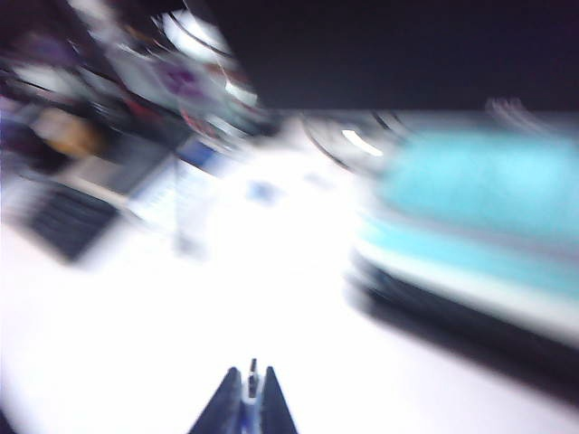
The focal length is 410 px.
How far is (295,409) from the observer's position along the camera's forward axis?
0.40 m

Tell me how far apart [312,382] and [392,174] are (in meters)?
0.22

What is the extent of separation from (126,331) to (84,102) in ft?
2.05

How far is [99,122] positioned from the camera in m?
1.00

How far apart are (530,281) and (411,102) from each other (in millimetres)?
164

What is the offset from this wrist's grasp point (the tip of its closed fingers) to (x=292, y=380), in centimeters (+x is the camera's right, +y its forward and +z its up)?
(0.7, 32.7, -13.1)

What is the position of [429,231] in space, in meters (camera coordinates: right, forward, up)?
(0.115, 0.354, -0.013)

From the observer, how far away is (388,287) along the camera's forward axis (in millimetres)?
398

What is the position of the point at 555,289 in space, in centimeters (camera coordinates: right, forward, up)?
(19.0, 30.1, -5.4)

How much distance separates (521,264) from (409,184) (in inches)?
4.91

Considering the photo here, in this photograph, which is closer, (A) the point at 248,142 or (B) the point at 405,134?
(B) the point at 405,134

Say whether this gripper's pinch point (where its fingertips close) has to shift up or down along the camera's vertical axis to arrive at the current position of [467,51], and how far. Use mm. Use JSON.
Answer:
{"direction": "up", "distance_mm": 145}

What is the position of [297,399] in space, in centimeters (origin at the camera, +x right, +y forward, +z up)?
(0.2, 40.7, -18.1)

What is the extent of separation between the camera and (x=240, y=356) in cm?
46.7

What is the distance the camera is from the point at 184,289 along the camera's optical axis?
1.898 feet

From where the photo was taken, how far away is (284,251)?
549 mm

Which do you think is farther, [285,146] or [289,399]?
[285,146]

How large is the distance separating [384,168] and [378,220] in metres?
0.07

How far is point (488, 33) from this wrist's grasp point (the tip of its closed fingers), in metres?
0.25

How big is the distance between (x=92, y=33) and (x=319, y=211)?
0.60m

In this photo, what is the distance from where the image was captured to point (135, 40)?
808 mm

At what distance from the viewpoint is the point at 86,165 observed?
987 millimetres

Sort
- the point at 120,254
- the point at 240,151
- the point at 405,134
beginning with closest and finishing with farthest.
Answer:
the point at 405,134 → the point at 120,254 → the point at 240,151

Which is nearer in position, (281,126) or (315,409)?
(315,409)

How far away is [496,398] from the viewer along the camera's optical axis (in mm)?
340

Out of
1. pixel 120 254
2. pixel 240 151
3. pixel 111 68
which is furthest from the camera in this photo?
pixel 111 68

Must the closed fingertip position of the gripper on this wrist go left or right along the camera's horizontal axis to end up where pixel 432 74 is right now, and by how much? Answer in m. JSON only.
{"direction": "right", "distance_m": 0.108}
